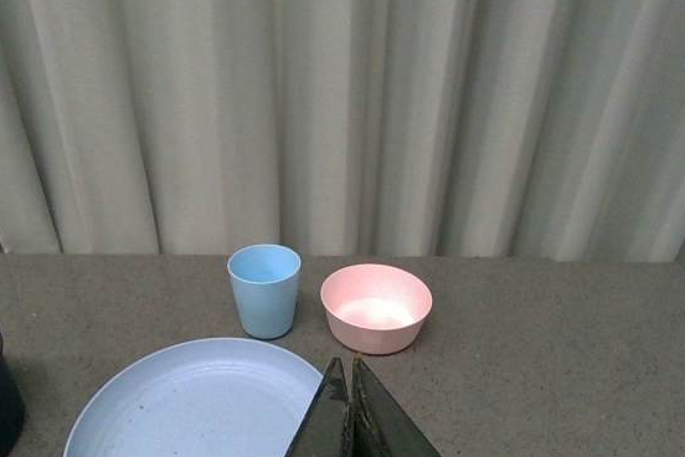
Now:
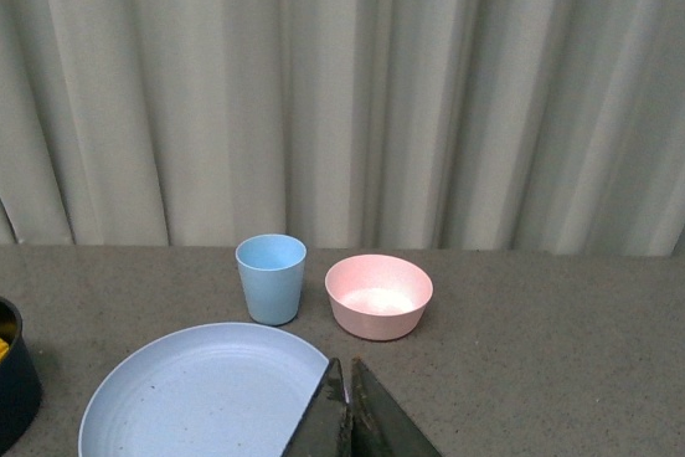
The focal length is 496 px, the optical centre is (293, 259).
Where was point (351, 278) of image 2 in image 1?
[348, 289]
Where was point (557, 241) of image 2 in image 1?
[558, 247]
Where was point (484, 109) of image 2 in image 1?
[483, 113]
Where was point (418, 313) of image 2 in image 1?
[417, 326]
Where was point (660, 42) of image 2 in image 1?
[665, 44]
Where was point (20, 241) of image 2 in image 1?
[5, 250]
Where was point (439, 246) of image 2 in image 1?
[438, 253]
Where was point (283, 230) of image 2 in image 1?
[277, 237]
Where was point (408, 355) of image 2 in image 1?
[407, 370]
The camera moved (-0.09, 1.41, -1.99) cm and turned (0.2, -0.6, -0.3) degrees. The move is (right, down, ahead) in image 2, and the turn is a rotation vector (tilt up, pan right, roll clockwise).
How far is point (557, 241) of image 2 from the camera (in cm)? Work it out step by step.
Same point in image 1: (558, 247)
Lens distortion: small
Without the rotation = (558, 247) rotated by (-0.2, 0.6, 0.3) degrees = (565, 250)
Shift in y = 250 - 241 = 9 px, too small to triangulate
Depth by eye ~ 70.4 cm
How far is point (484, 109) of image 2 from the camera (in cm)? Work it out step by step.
Same point in image 1: (483, 113)
Lens distortion: small
Without the rotation = (483, 113) rotated by (-0.2, 0.6, 0.3) degrees = (490, 115)
Shift in x = 490 - 484 = 6 px, too small to triangulate
Depth by eye ~ 63.8 cm
